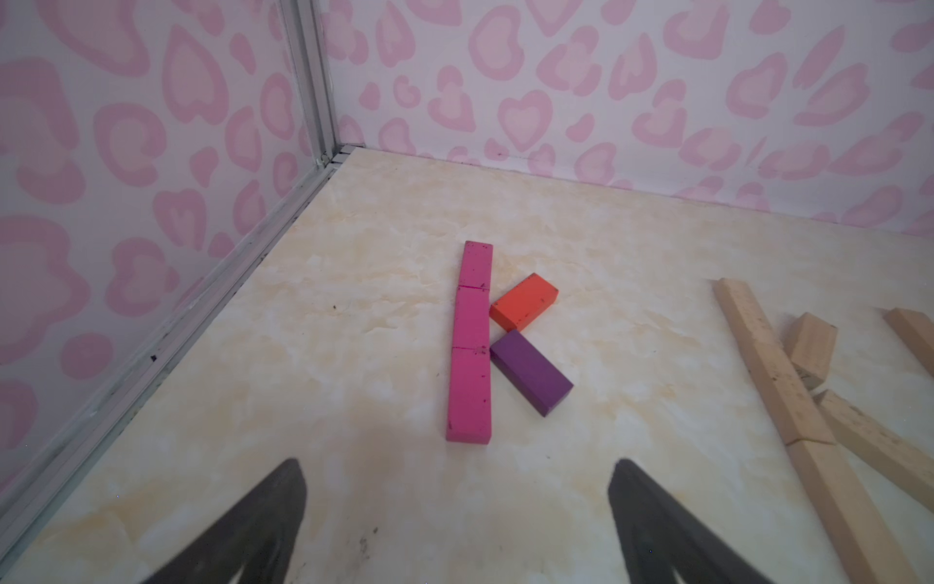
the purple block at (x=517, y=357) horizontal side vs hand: Right.
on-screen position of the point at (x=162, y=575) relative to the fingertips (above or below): Below.
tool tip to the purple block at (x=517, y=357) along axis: 5.3 in.
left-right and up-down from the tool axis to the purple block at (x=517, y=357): Right by 1.8 in / down by 2.6 in.
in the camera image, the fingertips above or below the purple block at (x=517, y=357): Below.
